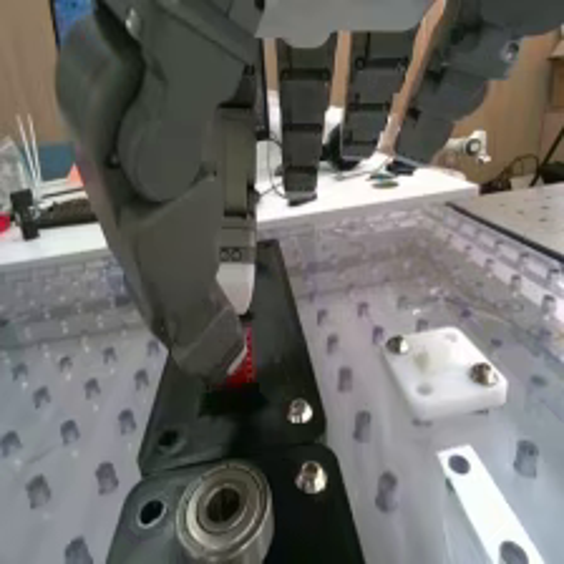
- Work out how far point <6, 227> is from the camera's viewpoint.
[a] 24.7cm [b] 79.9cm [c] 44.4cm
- [b] 79.9cm
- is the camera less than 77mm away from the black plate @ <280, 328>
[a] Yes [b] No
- [b] No
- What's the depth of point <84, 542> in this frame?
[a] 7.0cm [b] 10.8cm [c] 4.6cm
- [b] 10.8cm
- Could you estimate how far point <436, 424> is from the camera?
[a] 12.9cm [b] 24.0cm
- [a] 12.9cm
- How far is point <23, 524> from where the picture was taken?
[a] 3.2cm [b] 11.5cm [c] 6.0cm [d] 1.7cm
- [b] 11.5cm
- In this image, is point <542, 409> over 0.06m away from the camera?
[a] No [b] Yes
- [b] Yes
